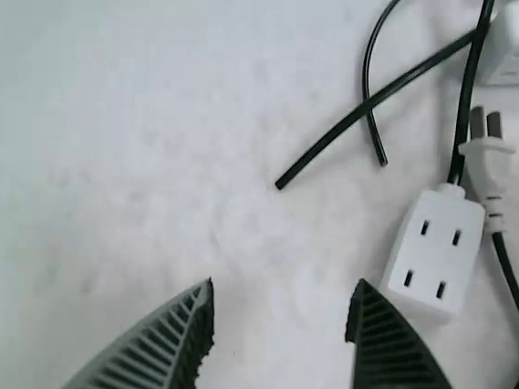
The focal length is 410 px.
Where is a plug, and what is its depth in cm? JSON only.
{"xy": [430, 265], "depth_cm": 14.9}
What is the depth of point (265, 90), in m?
0.188
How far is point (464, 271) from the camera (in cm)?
14.8
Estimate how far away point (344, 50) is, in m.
0.184
